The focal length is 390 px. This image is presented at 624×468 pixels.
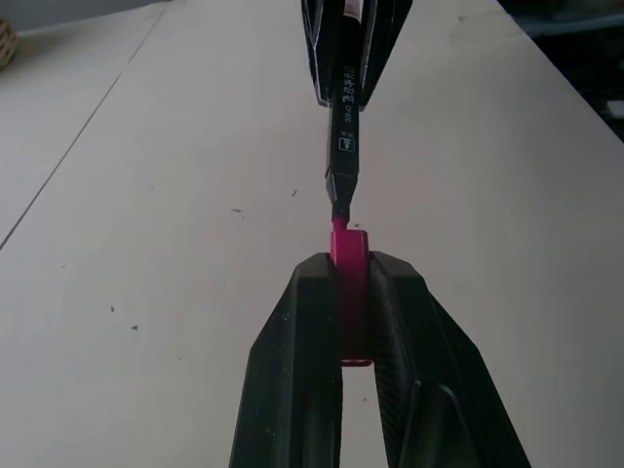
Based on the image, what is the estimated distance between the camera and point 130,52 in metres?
0.474

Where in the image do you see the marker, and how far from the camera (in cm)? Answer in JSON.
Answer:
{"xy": [344, 127], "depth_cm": 11.2}

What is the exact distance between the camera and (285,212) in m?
0.229

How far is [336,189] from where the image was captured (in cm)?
10.2

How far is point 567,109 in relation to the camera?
9.94 inches

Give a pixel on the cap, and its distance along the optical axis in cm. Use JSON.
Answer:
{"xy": [348, 255], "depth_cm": 9.3}

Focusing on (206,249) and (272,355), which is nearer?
(272,355)

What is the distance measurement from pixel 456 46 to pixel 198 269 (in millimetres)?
291

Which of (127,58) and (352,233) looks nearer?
(352,233)

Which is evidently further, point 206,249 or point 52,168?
point 52,168

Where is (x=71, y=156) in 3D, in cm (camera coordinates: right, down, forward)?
(-20.7, -6.9, 32.8)

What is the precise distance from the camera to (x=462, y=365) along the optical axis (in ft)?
0.206

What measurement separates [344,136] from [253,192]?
145 millimetres

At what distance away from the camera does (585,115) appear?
246 mm

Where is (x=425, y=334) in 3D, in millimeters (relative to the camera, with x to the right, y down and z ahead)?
(19, 17, 66)

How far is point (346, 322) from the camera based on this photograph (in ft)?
0.287

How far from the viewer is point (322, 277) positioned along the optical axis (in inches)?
3.06

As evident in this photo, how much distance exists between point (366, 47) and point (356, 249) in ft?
0.232

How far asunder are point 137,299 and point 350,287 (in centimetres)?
15.8
